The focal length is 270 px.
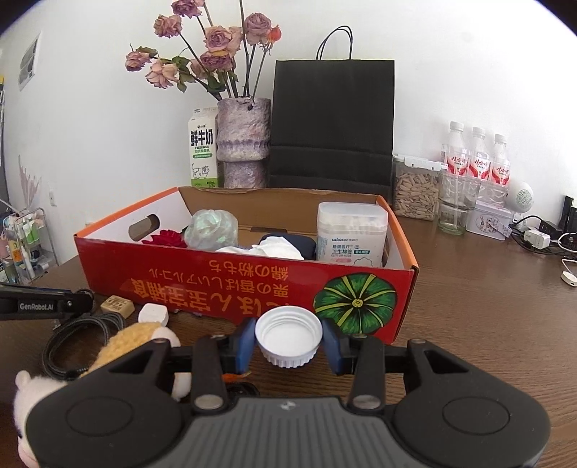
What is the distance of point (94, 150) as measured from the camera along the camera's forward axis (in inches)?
32.04

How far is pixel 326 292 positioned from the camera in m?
0.183

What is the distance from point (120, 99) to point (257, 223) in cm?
80.8

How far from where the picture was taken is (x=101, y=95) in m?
0.698

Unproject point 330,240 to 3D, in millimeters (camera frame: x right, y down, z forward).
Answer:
(37, -18, 239)

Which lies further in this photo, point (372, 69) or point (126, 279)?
point (372, 69)

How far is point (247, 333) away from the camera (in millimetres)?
111

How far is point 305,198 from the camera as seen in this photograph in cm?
38.3

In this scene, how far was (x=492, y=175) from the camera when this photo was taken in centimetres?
46.1

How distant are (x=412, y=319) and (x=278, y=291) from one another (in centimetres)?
13.0

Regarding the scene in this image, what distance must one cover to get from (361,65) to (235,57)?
0.952 ft

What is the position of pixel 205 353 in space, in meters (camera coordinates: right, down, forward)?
(-0.027, 0.030, 0.080)

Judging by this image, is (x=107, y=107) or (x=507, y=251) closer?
(x=507, y=251)

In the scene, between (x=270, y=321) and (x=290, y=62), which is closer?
(x=270, y=321)

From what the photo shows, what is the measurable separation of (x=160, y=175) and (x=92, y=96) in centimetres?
54.8

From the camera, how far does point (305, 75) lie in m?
0.456

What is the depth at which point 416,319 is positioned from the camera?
0.226m

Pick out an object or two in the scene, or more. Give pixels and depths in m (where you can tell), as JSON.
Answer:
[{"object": "cotton swab tub", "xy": [351, 234], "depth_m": 0.235}, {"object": "braided cable", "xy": [79, 338]}, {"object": "white bottle cap", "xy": [289, 338], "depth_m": 0.131}, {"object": "red cardboard box", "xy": [231, 288], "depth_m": 0.198}]
